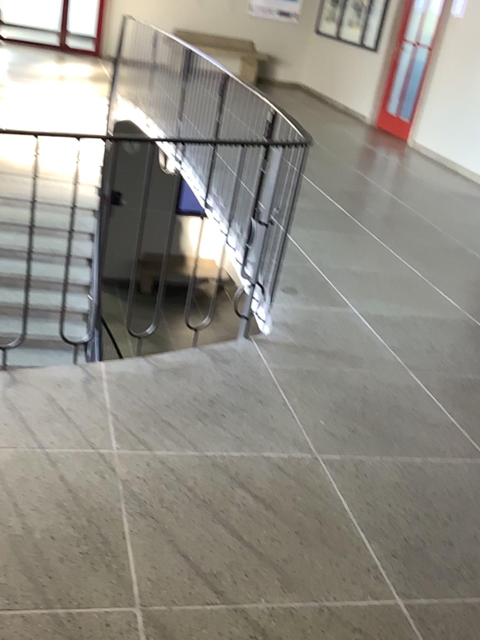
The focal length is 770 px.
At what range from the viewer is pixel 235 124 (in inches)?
187

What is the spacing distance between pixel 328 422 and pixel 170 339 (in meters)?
0.78

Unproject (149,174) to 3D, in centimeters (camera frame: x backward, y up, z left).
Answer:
(-288, 55, 34)

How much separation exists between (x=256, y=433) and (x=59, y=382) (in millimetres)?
758

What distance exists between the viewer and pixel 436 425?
10.2ft

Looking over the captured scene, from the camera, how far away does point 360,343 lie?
3719mm

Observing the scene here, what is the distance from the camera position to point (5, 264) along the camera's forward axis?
2.74m

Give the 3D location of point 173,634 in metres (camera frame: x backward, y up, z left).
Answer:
(-1.88, -0.77, 0.16)

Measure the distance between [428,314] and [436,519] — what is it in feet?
6.15

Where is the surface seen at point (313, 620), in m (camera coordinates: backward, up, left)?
(-2.02, -0.78, -0.19)

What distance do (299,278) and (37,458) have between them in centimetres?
234

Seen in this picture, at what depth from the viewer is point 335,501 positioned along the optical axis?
2.51 metres

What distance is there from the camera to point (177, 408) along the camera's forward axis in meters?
2.85

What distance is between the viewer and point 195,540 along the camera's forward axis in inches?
87.1

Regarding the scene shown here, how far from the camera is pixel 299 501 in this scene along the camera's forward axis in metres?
2.48

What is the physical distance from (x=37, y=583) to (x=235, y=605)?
51 centimetres

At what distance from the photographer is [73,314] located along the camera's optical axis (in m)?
2.93
